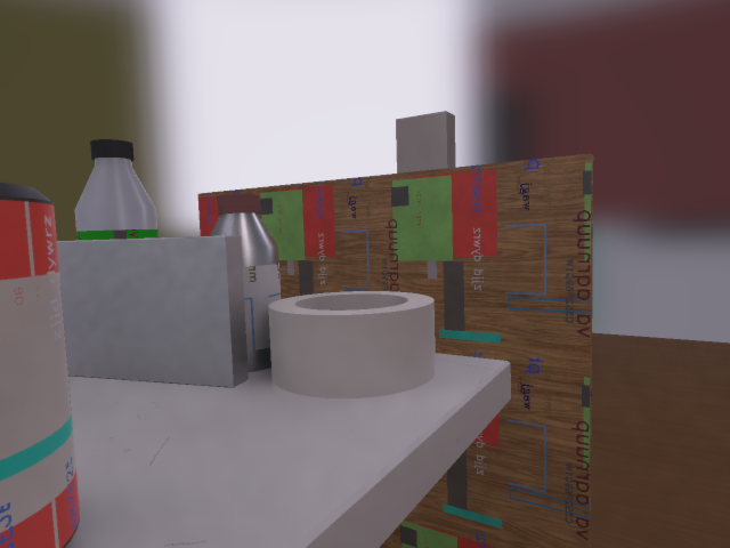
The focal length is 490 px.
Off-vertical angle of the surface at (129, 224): 0°
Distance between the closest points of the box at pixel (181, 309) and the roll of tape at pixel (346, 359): 15 mm
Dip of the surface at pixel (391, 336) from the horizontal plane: 90°
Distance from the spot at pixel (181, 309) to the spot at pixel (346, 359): 113 mm
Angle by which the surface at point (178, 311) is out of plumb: 0°
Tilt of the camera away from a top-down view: 85°
